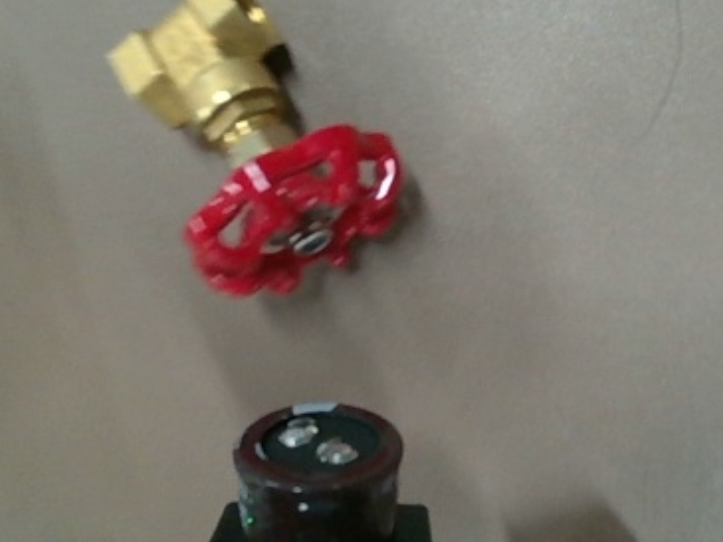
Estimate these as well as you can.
Estimate how far from the lens the surface at (260, 311) is. 8.1 in.
Depth to the surface at (345, 117), please. 7.6 in.
Which is nearer to us in this shot, the surface at (508, 525) or the surface at (105, 493)? The surface at (508, 525).
What is the distance between the camera and the surface at (690, 410)? 7.1 in.
How far off is the surface at (666, 78) from whoever took this picture? 6.9 in.
Is the surface at (347, 84) more than 18 in from where the picture was taken? True or false? False.
